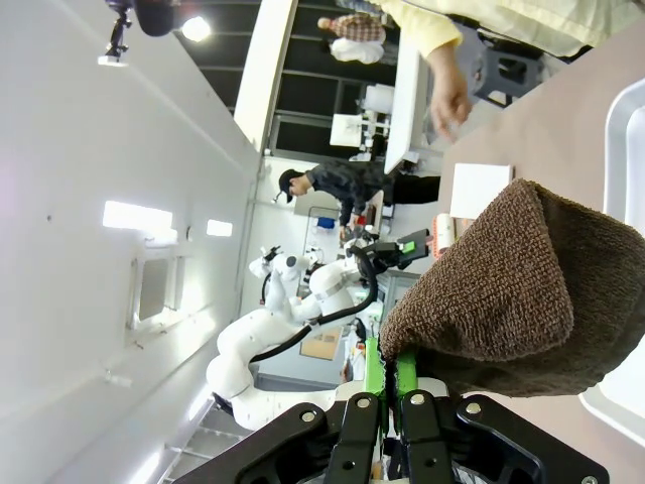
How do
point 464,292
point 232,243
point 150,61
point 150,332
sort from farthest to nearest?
point 232,243, point 150,332, point 150,61, point 464,292

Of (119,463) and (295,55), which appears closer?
(119,463)

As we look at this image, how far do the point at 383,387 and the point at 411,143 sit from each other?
1.759 meters

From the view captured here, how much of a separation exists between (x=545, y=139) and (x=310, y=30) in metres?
5.892

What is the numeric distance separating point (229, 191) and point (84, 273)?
281.3 centimetres

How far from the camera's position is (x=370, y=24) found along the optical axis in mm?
3571

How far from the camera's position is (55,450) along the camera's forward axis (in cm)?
154.5

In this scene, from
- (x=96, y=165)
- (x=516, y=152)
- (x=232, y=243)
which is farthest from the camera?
(x=232, y=243)

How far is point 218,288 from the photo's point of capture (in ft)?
14.801

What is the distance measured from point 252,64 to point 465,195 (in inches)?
219.19

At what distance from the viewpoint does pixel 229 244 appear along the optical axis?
4758mm

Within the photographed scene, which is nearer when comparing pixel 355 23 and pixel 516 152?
pixel 516 152

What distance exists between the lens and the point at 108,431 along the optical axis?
214.2 centimetres

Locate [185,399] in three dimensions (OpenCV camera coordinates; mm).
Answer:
(-1440, 1615, 3660)

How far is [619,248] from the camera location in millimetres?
109

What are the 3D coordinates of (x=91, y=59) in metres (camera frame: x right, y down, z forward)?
(-1.263, -1.079, 1.585)

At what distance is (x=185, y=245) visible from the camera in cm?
340.8

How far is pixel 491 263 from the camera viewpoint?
108 millimetres

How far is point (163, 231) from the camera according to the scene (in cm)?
293.2

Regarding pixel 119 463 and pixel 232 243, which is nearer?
pixel 119 463

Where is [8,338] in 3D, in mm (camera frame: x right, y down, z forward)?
(-1462, 405, 1268)

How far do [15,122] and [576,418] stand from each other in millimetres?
2012

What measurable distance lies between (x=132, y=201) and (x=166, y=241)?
0.678 m
